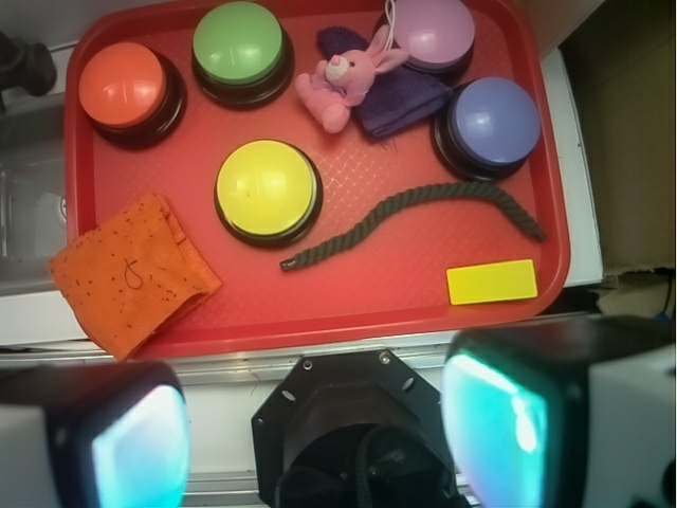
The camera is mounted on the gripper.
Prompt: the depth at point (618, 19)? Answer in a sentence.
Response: I'd say 25.9 centimeters.

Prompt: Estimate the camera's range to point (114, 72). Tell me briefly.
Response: About 25.8 centimeters from the camera.

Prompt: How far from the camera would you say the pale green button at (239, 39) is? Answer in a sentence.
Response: I'd say 26.0 centimeters.

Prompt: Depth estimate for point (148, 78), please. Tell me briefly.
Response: Close to 26.1 centimeters.

